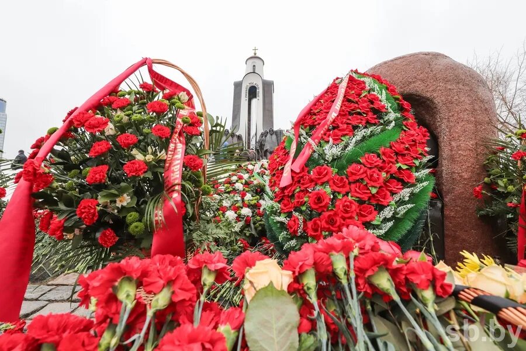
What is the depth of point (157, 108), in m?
1.218
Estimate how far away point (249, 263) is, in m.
0.606
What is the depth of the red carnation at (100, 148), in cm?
108.0
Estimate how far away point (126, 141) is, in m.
1.125
